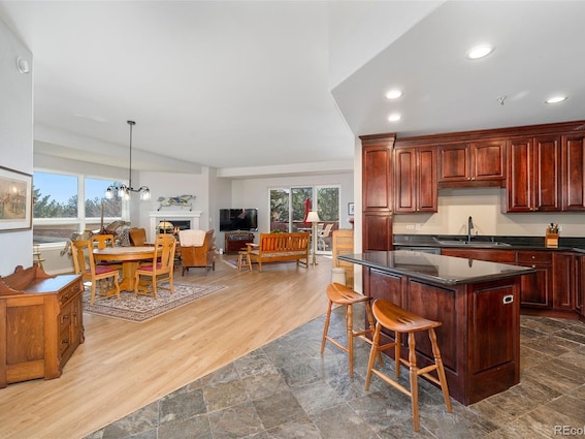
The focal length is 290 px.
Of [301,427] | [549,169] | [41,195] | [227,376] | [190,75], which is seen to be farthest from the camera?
[41,195]

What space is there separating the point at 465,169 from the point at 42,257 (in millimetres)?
8170

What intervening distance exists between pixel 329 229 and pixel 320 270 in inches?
90.5

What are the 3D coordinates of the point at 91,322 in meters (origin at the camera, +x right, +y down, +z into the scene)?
(-2.44, 1.25, 3.49)

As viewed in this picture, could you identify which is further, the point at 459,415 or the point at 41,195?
the point at 41,195

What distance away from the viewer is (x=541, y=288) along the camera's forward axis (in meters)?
3.54

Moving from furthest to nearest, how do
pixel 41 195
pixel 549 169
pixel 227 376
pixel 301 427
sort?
pixel 41 195
pixel 549 169
pixel 227 376
pixel 301 427

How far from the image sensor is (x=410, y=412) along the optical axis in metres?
1.86

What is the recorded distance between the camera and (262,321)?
3561 millimetres

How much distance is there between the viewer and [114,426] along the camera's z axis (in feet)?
5.77

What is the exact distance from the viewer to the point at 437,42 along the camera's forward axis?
1843 mm

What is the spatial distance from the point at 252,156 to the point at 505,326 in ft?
21.1

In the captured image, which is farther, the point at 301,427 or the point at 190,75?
the point at 190,75

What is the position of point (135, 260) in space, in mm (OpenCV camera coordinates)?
(-2657, 698, 4873)

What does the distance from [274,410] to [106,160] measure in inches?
271

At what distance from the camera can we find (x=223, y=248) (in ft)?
32.0

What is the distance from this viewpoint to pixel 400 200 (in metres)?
4.24

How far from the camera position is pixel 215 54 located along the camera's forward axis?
265cm

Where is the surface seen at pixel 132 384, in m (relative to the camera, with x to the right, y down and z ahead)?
(-1.23, 1.27, 2.22)

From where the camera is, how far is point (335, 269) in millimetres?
4899

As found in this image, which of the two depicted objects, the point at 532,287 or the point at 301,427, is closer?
the point at 301,427

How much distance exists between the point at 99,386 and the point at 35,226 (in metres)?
5.91

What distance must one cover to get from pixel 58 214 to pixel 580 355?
9.09 metres
